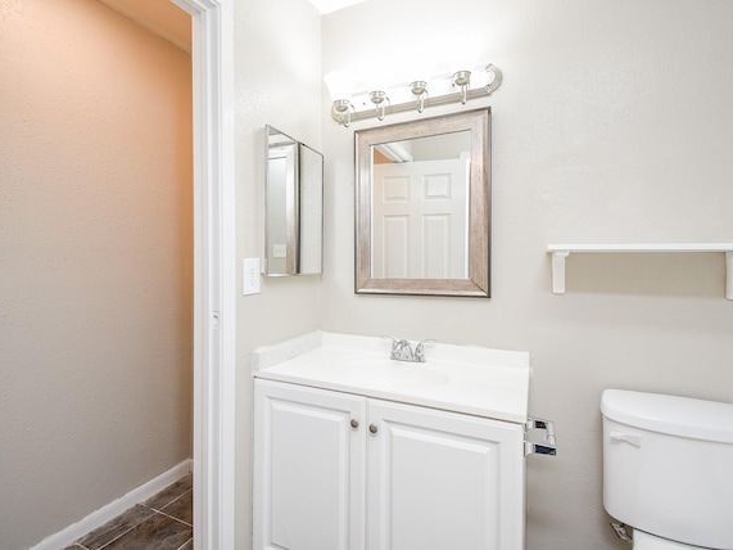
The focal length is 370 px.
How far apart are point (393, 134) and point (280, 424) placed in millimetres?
1235

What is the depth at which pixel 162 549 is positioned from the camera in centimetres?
151

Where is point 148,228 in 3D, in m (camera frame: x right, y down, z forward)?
(-1.11, -0.24, 1.83)

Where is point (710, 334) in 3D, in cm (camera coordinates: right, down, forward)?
(108, 19, 120)

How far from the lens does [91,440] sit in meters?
1.60

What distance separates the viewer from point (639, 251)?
120 centimetres

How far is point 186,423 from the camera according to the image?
2.08m

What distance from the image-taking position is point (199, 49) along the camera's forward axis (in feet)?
3.92

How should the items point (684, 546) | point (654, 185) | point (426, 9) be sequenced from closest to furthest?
point (684, 546) → point (654, 185) → point (426, 9)

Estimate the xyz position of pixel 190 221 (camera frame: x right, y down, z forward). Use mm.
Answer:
(-1004, -304, 2067)

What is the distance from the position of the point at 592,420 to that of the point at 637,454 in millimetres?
224

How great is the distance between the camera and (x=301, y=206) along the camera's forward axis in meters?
1.51

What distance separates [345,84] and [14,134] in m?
1.28

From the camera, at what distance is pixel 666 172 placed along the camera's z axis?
1240 millimetres

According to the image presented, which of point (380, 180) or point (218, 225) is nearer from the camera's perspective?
point (218, 225)

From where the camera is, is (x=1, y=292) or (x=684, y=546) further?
(x=1, y=292)

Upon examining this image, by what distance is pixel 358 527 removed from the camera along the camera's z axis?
1.16 meters

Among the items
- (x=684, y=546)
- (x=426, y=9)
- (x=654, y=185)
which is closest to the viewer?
(x=684, y=546)

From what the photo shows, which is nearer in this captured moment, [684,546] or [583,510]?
[684,546]

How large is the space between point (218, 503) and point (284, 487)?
0.22 meters

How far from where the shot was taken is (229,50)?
4.00ft

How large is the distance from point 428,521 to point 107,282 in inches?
64.1

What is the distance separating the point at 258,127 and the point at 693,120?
1447mm
